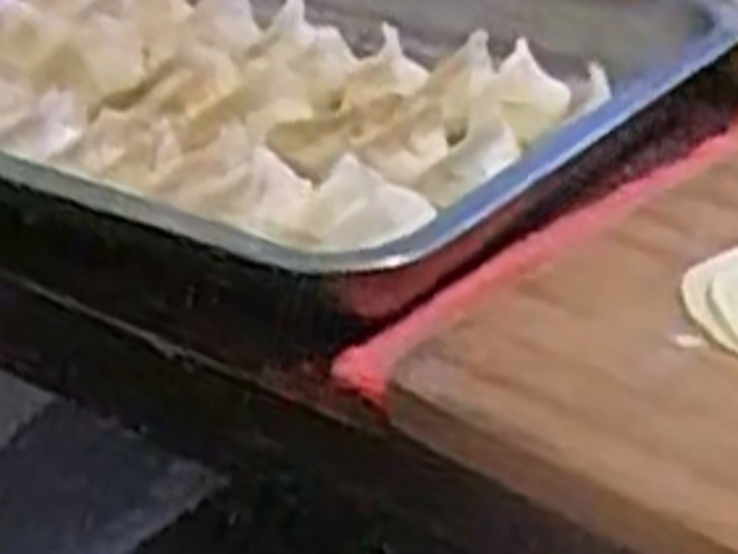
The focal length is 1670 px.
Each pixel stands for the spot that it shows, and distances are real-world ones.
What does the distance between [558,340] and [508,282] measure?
0.04 m

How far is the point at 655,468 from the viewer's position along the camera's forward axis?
43.9cm

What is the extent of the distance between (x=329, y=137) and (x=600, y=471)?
237 mm

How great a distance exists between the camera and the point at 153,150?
24.99 inches

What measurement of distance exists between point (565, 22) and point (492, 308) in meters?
0.26

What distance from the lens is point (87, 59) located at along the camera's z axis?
72.4cm

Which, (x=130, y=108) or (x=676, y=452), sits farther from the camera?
(x=130, y=108)

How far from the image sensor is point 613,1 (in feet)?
2.36

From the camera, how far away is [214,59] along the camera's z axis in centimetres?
73.1

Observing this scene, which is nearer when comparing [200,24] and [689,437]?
[689,437]

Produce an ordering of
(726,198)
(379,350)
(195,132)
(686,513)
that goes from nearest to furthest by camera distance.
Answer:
(686,513) → (379,350) → (726,198) → (195,132)

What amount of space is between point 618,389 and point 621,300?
0.150 feet

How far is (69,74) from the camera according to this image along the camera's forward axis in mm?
715

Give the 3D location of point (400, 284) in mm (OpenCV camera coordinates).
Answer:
(10, 3, 543)

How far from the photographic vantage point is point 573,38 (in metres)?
0.74

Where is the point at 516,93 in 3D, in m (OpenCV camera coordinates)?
(0.058, -0.072, 0.662)

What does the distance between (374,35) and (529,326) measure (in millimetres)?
255

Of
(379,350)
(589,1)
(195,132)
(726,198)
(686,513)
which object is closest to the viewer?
(686,513)

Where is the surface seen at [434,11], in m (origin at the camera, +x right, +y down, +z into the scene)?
(0.031, -0.124, 0.784)

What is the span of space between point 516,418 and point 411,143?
19.1 cm

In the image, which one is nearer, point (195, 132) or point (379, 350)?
point (379, 350)

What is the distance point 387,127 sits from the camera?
0.64 m

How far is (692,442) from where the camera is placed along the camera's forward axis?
445 mm
